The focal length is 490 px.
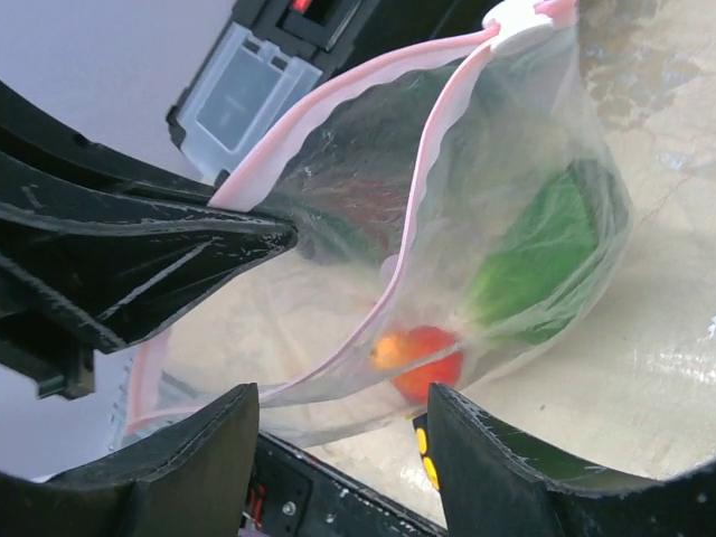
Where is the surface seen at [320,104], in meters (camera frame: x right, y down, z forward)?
(-0.013, -0.055, 0.163)

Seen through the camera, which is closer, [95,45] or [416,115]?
[416,115]

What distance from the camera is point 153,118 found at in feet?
2.305

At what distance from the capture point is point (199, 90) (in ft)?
1.434

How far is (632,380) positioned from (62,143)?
0.408 metres

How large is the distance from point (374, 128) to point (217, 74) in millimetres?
305

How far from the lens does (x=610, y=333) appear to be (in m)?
0.399

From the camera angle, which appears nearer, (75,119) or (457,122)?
(457,122)

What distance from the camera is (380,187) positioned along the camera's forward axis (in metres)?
0.206

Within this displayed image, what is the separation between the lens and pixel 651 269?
1.290 feet

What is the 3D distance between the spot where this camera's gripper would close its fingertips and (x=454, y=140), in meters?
0.092

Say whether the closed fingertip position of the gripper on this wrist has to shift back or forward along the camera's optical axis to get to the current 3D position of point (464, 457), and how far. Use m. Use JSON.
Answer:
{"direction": "back", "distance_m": 0.047}

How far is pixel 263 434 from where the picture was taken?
568 millimetres

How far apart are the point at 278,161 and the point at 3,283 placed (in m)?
0.092

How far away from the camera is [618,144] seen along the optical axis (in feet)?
1.404

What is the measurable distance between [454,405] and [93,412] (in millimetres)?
762

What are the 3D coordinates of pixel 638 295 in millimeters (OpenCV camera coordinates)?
(226, 22, 394)

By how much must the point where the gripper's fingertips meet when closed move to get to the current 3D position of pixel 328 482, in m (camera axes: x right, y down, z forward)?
(-0.026, 0.189, 0.363)

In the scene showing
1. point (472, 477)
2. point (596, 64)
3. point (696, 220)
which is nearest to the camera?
point (472, 477)

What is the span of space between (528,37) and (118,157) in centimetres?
13.9

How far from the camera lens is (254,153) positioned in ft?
0.555

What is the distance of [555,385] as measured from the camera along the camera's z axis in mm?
414

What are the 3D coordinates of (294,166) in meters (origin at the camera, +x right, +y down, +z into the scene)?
(-0.023, -0.038, 0.178)

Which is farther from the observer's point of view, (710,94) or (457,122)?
(710,94)

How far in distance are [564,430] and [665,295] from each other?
0.439 ft

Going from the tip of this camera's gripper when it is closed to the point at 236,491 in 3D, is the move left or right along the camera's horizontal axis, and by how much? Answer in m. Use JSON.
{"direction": "left", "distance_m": 0.023}

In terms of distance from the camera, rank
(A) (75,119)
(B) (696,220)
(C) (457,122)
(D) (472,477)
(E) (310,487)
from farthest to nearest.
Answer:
(A) (75,119), (E) (310,487), (B) (696,220), (C) (457,122), (D) (472,477)
